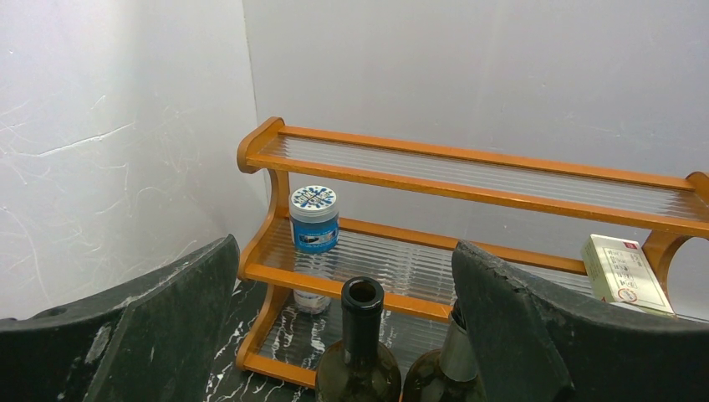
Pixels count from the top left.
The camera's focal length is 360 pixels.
[INFO] the blue-labelled jar width, estimated (mm): 60
[INFO] real distance the small box at (621, 275) to the dark bottle at (358, 376) (mm): 327
[INFO] the blue-labelled jar maximum length (mm): 89
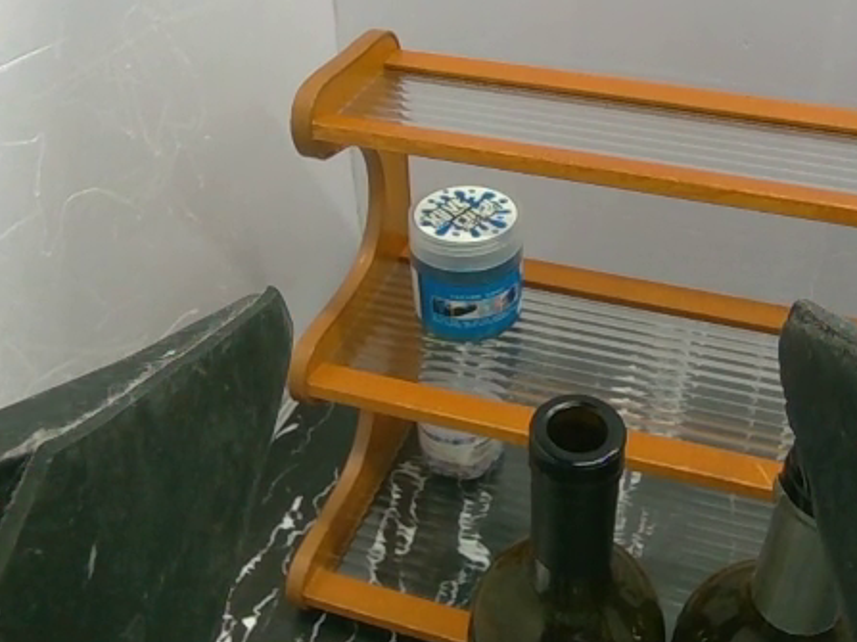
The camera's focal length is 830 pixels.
[INFO] real distance the blue-labelled jar at (463, 221) to the dark bottle at (564, 602) (mm): 229
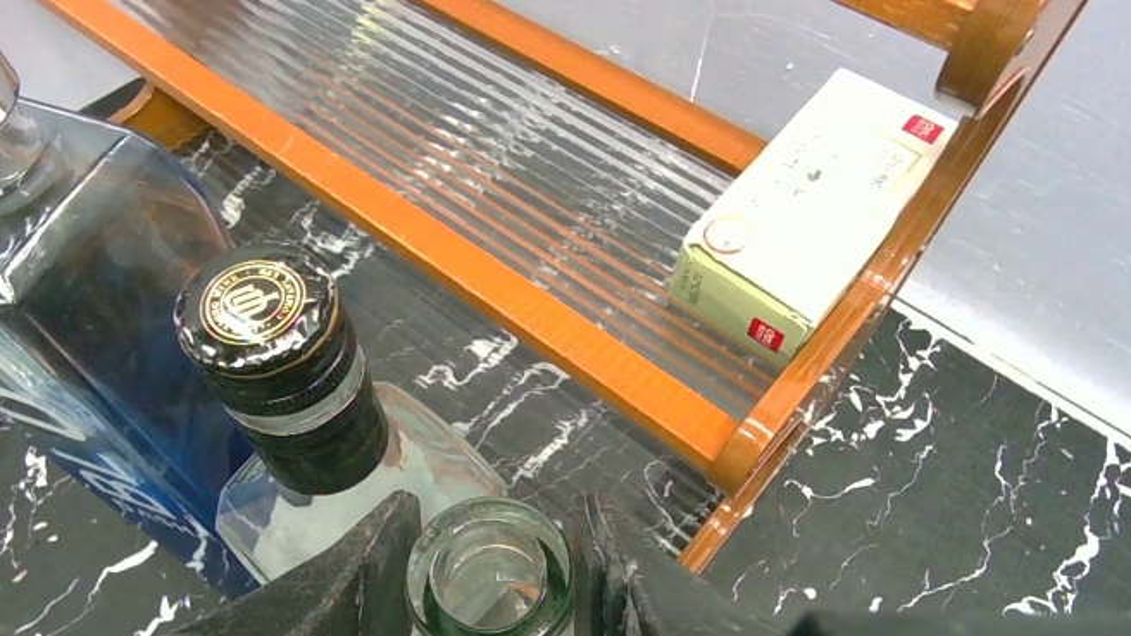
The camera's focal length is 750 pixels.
[INFO] real distance the small box at (783, 240) to the blue bottle at (12, 224) (mm): 215
